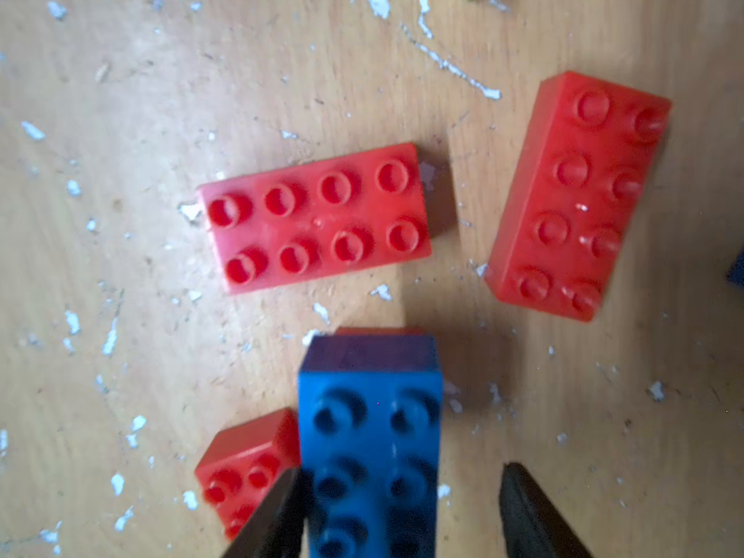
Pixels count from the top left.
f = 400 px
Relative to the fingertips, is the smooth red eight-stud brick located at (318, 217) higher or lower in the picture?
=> Higher.
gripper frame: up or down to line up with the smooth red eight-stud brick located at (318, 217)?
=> Up.
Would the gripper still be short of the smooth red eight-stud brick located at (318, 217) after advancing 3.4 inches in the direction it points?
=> No.
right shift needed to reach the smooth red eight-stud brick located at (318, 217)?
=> No.
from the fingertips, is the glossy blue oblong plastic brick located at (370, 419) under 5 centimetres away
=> Yes.
